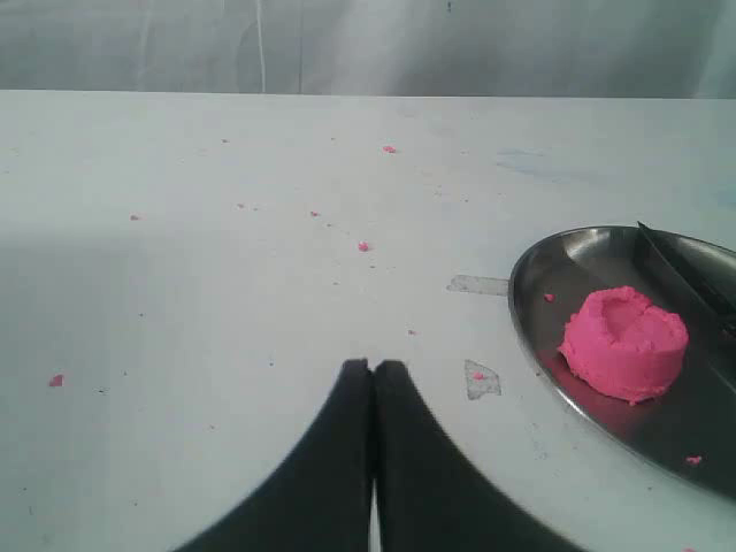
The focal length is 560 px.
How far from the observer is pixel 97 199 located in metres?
0.46

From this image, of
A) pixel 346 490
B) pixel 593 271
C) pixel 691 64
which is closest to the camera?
pixel 346 490

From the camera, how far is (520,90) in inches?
31.05

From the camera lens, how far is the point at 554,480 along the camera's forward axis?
11.46 inches

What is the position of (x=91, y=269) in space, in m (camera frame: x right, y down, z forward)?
(-0.189, 0.013, 0.391)

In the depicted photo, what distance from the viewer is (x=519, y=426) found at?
0.32m

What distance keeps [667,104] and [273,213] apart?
2.115 feet

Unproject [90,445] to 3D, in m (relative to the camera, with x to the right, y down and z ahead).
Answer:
(-0.137, 0.097, 0.284)

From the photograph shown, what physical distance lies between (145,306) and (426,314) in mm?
184

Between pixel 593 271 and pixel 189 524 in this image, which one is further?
pixel 593 271

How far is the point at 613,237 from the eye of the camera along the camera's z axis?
47.3 cm

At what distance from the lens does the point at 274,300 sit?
1.251ft

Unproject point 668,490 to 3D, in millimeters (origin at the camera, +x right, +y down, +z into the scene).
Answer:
(155, 123, 294)

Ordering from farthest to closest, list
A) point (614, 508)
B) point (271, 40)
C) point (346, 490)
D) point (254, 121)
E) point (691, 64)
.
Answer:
point (691, 64)
point (271, 40)
point (254, 121)
point (614, 508)
point (346, 490)

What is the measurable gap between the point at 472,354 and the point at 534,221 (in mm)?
194

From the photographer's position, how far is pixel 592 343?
341 mm

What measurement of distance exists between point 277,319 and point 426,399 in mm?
109

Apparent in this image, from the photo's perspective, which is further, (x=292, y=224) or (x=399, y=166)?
(x=399, y=166)

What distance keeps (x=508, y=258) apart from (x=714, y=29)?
1.944 feet

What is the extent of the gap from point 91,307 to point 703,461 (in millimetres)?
370

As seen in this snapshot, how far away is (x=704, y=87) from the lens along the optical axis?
2.764 ft

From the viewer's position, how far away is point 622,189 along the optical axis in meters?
0.58

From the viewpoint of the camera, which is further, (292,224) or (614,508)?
(292,224)
